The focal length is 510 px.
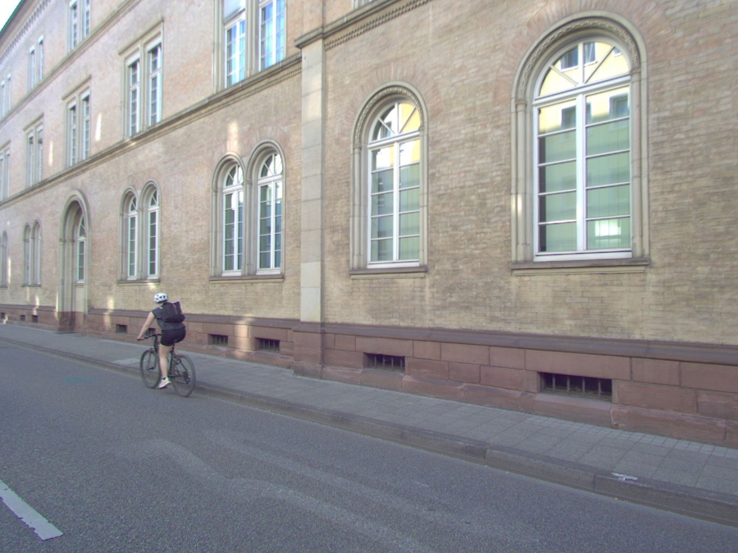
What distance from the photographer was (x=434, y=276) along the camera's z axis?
24.1 feet

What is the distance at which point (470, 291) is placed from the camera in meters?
6.95

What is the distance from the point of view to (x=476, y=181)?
22.7 feet

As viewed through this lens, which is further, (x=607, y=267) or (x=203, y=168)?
(x=203, y=168)

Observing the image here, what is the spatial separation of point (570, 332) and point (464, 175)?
2446 mm

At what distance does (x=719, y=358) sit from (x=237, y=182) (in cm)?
962

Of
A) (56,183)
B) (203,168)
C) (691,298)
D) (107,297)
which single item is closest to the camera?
(691,298)

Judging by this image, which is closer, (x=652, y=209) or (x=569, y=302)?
(x=652, y=209)

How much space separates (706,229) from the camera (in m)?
5.20

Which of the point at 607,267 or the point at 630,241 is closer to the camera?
the point at 607,267

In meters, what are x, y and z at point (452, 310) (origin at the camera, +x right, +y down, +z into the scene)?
(1.15, 0.46, 7.10)

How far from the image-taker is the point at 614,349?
18.5ft

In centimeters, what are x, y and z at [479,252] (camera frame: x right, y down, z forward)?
(148, -31, 687)

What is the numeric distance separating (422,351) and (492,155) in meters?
2.77

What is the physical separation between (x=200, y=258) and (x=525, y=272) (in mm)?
8337

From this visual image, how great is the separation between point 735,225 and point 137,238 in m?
14.0

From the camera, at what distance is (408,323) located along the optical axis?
762cm

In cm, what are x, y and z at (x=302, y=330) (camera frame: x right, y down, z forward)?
(-117, 92, 891)

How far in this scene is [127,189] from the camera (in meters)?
15.1

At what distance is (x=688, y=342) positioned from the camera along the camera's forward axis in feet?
17.4

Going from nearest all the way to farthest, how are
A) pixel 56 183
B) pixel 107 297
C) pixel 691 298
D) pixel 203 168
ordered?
pixel 691 298 → pixel 203 168 → pixel 107 297 → pixel 56 183

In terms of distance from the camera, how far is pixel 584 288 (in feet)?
19.6

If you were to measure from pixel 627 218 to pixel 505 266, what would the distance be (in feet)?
5.21
